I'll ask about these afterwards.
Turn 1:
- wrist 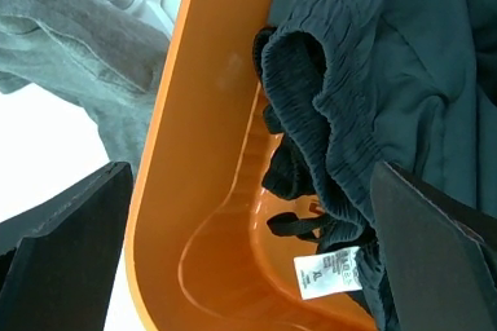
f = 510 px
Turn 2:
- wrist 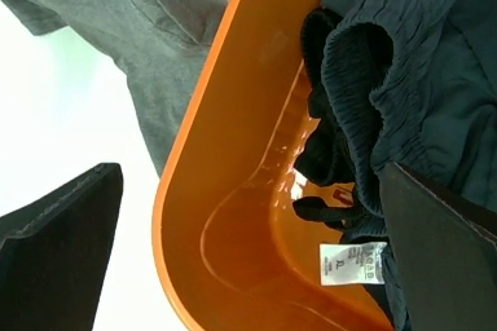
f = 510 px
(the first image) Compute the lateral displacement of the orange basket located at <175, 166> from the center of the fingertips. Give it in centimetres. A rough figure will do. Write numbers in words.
five centimetres left
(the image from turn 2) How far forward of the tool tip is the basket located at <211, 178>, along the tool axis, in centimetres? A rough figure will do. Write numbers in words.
eleven centimetres
